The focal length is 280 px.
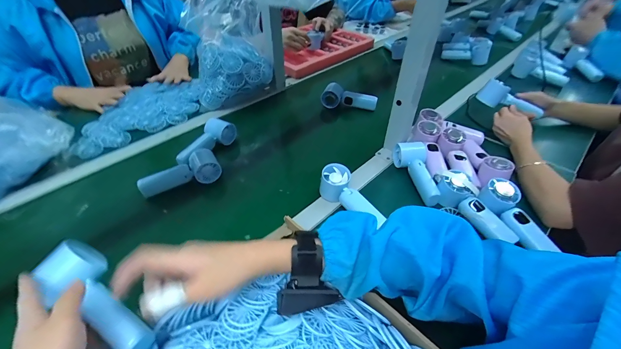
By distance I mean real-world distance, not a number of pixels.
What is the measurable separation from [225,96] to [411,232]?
0.64 meters

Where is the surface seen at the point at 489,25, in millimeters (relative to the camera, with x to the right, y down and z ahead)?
(886, -737, 1373)

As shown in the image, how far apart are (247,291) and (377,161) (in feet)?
1.35

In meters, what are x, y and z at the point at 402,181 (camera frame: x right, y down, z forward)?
(0.198, 0.014, 0.596)

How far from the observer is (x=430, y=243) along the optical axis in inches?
12.35

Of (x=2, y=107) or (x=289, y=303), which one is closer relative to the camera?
(x=289, y=303)

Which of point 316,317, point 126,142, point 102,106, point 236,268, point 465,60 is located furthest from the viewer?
point 465,60

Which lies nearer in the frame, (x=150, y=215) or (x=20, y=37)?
(x=150, y=215)

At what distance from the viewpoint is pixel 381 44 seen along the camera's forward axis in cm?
114.5

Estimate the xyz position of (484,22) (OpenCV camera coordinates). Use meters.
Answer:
(0.863, -0.755, 1.379)

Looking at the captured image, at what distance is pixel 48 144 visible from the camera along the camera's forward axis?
0.60 m

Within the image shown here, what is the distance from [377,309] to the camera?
0.34m

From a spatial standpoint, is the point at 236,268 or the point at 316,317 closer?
the point at 236,268

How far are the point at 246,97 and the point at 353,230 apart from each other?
0.61 metres

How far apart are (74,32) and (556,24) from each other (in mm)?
2017

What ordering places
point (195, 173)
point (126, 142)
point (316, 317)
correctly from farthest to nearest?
point (126, 142)
point (195, 173)
point (316, 317)

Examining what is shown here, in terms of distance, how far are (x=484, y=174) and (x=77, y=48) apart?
1085mm

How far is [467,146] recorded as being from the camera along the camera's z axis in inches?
23.93

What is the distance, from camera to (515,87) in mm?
965

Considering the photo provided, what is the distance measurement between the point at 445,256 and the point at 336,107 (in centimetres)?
58.8

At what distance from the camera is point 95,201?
2.313ft

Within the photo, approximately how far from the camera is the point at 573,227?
46.5 cm

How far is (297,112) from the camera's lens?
1151 millimetres
